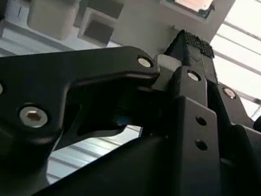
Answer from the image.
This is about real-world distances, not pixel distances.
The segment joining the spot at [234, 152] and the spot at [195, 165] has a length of 2.7cm.
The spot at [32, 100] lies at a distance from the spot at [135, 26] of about 30.3cm.
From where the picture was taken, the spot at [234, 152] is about 9.9cm away.
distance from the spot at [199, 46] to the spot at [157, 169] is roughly 9.5cm
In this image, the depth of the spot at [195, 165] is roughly 7.7cm.
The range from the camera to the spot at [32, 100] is 8.1cm.
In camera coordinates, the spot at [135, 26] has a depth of 37.1cm.
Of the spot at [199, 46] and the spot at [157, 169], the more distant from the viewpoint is the spot at [199, 46].
